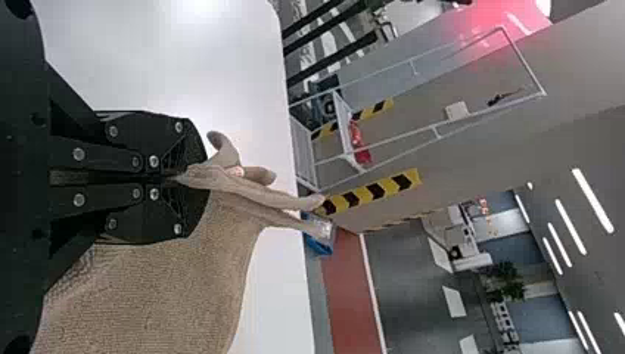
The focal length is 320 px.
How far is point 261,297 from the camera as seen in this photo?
401 millimetres

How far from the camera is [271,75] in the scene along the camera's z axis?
2.132 ft

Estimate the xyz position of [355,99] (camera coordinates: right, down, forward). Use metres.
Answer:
(0.306, -0.601, 2.531)

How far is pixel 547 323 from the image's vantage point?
10.519m

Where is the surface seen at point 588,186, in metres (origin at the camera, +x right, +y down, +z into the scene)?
(4.247, 0.171, 4.957)

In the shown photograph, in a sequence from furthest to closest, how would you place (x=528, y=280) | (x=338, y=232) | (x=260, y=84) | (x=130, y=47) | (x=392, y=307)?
(x=528, y=280), (x=392, y=307), (x=338, y=232), (x=260, y=84), (x=130, y=47)

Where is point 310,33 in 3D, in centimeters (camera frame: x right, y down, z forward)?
(-5.0, -102.4, 229.4)

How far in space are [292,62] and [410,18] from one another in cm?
778.7

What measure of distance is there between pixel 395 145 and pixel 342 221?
77.7cm

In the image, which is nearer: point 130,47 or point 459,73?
point 130,47

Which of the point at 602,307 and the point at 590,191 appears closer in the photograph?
the point at 590,191

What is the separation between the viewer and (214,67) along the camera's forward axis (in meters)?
0.492

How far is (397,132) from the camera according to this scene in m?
2.269

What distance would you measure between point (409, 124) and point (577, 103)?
931 millimetres

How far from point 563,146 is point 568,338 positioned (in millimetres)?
11726

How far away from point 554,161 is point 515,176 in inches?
9.87

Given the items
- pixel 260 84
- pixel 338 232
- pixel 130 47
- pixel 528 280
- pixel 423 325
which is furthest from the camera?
pixel 528 280

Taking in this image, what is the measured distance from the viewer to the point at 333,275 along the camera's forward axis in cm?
246.0

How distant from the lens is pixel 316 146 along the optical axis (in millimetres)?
2599

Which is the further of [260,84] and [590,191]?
[590,191]

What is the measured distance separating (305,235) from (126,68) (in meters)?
1.844

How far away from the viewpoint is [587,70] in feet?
5.809

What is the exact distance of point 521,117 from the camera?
1.863 m
